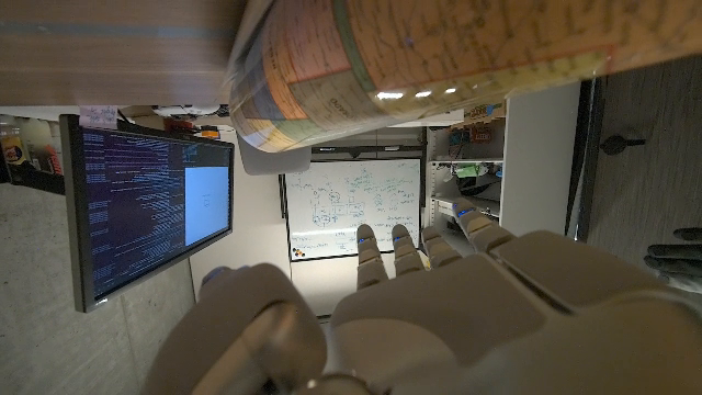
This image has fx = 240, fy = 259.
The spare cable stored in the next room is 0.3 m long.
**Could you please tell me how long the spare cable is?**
0.3 m

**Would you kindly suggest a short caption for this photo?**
A robot hand in a workspace

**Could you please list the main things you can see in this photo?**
Robot hand, monitor, whiteboard, shelves, rolled map

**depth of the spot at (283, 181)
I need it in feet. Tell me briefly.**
Around 6.4 feet.

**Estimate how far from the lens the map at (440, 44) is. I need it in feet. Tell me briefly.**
About 0.2 feet.

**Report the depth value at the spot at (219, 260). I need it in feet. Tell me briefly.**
The depth is 7.4 feet.

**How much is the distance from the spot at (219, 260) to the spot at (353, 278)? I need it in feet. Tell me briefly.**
The distance is about 4.2 feet.

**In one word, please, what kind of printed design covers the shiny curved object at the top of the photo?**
Map

